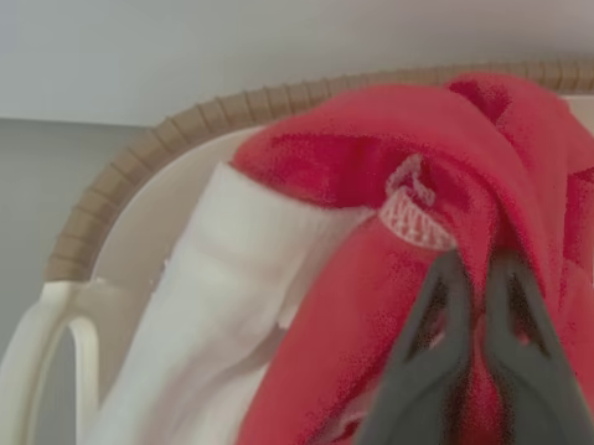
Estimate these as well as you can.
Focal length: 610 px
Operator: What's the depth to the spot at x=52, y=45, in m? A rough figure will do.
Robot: 0.30 m
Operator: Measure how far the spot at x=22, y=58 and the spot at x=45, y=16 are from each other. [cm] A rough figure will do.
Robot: 5 cm
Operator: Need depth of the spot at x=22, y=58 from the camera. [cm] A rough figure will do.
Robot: 31 cm
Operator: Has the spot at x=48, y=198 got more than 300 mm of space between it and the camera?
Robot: yes
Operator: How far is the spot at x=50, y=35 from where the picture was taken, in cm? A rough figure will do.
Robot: 29 cm
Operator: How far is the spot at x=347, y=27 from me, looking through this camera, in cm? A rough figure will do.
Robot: 25 cm
